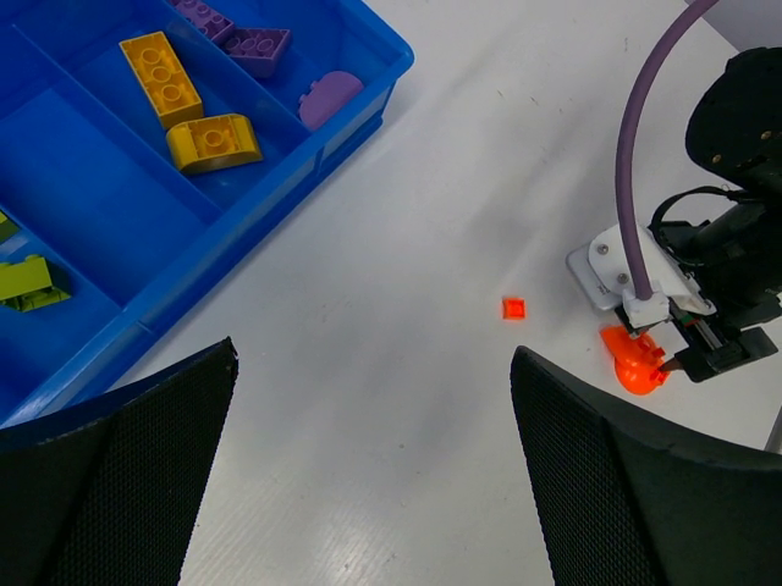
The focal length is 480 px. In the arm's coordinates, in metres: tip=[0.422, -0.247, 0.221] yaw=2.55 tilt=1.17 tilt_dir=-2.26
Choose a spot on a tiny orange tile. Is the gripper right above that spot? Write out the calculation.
Tiny orange tile: pixel (515, 308)
Where the gripper would land: (314, 396)
Error right in the image ≈ 0.161 m
Error up in the image ≈ 0.077 m
Image right, in the arm's axes = (cos(yaw), sin(yaw)) = (cos(2.55), sin(2.55)) = (-0.830, 0.558)
Image up, in the arm's axes = (-sin(yaw), cos(yaw)) = (-0.558, -0.830)
Move = error right × image right + error up × image up = 0.161 × (-0.830, 0.558) + 0.077 × (-0.558, -0.830) = (-0.177, 0.026) m
Goal = tip + move = (0.422, -0.247) + (-0.177, 0.026) = (0.245, -0.221) m
Distance to move = √((-0.177)² + 0.026²) = 0.179 m
Lined up (within 0.02 m)? 0.179 ≥ 0.02, so no
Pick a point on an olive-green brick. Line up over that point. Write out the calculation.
Olive-green brick: pixel (31, 278)
Where the gripper would land: (314, 396)
Error right in the image ≈ -0.176 m
Error up in the image ≈ 0.060 m
Image right, in the arm's axes = (cos(yaw), sin(yaw)) = (cos(2.55), sin(2.55)) = (-0.830, 0.558)
Image up, in the arm's axes = (-sin(yaw), cos(yaw)) = (-0.558, -0.830)
Move = error right × image right + error up × image up = -0.176 × (-0.830, 0.558) + 0.060 × (-0.558, -0.830) = (0.113, -0.148) m
Goal = tip + move = (0.422, -0.247) + (0.113, -0.148) = (0.535, -0.395) m
Distance to move = √(0.113² + (-0.148)²) = 0.186 m
Already lined up (within 0.02 m)? 0.186 ≥ 0.02, so no
